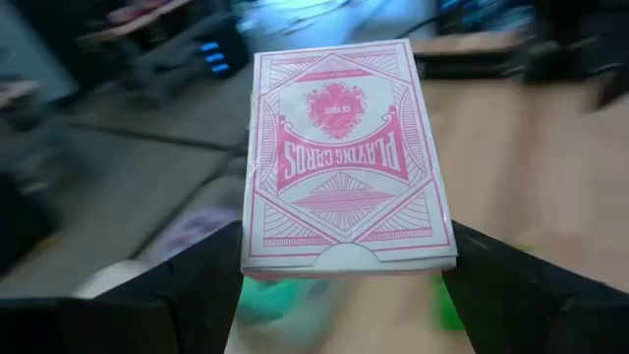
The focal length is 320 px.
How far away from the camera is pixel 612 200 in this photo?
317mm

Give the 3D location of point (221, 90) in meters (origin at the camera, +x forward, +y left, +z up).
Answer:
(3.299, 0.987, 0.922)

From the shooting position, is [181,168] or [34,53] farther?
[34,53]

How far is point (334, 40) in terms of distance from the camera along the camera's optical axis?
11.031 ft

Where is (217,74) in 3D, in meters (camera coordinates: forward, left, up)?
(3.472, 1.083, 1.154)

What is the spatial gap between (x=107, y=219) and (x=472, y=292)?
8.237 feet

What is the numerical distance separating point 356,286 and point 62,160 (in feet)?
11.170

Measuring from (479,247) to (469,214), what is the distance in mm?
302

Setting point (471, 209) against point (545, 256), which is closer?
point (545, 256)

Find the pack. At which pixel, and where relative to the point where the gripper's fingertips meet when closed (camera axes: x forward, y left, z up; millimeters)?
(343,156), offset (0, 1, 27)

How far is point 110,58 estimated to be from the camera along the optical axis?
10.021 ft

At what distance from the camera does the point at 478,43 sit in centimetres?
64.5

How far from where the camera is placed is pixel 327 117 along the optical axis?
117mm

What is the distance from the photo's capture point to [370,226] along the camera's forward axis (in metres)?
0.098

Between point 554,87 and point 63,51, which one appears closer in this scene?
point 554,87

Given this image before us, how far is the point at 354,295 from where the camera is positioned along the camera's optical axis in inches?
12.82

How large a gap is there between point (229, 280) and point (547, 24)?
1.812 feet

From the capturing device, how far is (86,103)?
407.0 cm
